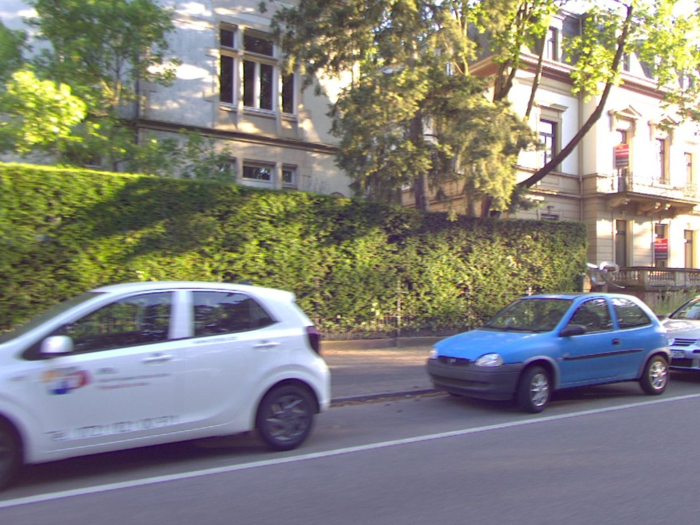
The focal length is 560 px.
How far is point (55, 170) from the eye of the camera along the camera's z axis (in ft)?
31.0

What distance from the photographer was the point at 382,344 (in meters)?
11.3

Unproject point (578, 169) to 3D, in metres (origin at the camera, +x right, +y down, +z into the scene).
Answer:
(10.18, -3.97, 24.86)

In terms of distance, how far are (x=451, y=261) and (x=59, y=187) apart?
8.61 metres

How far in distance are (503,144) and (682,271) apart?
694 inches

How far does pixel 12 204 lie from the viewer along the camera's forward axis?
30.0ft

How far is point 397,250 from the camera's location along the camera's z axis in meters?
12.9

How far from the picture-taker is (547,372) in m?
6.91

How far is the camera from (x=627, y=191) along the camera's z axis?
82.2ft

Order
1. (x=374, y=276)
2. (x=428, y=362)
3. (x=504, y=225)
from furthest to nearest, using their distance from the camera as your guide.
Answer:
(x=504, y=225) > (x=374, y=276) > (x=428, y=362)

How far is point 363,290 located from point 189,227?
4049 mm

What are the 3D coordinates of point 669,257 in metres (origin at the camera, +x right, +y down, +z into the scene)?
(15.60, -0.23, 27.13)

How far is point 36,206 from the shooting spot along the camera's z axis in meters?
9.32

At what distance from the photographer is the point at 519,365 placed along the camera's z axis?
6578 millimetres

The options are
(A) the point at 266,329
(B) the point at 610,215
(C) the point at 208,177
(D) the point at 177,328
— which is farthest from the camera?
(B) the point at 610,215

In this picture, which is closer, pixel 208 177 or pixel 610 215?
pixel 208 177

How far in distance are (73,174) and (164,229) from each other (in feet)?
5.64

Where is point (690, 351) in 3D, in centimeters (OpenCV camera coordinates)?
(545, 137, 888)

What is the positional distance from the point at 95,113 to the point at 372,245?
6.18 metres

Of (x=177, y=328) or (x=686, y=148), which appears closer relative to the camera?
(x=177, y=328)

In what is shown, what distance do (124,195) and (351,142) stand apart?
17.3ft

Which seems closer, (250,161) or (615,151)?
(250,161)

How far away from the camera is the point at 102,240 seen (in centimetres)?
979
